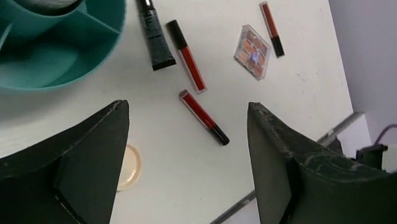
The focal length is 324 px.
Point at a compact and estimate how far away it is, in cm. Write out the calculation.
Position in the image: (129, 167)
Edges: (127, 188), (135, 148)
Apparent span = sqrt((135 - 127)^2 + (188 - 148)^2) = 41 px
True span: about 4.2 cm
Depth = focal length * true span / apparent span = 324 * 4.2 / 41 = 33.2 cm
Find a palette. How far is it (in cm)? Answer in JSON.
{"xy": [252, 51], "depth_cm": 53.9}
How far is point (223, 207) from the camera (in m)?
0.446
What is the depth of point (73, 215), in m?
0.086
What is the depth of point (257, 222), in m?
0.485
